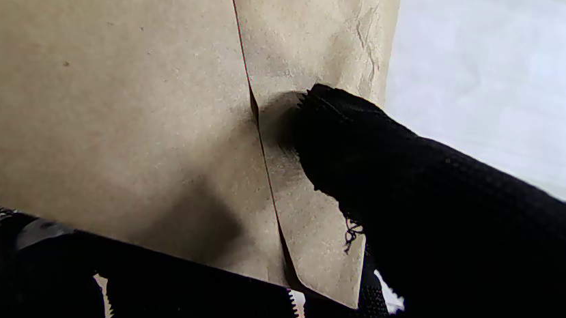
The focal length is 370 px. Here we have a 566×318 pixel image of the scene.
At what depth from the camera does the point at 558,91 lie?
0.684 meters

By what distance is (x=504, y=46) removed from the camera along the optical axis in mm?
669

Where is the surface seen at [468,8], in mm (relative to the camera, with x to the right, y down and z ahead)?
(323, -264, 664)

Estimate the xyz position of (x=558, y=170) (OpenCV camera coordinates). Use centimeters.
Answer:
(45.9, 1.9, 66.3)

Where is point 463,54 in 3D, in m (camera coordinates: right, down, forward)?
(0.303, -0.177, 0.646)

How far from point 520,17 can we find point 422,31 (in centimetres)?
20.4

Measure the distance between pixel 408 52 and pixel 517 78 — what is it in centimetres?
20.5

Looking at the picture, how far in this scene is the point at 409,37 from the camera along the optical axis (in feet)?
2.055

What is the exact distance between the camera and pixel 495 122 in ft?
2.114

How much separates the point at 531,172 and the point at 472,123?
129 mm

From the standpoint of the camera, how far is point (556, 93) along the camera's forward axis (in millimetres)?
682

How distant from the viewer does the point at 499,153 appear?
63.9cm

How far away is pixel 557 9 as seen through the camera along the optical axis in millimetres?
711

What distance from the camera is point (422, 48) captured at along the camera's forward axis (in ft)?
2.065

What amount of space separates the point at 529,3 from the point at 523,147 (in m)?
0.273

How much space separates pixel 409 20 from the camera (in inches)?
24.86
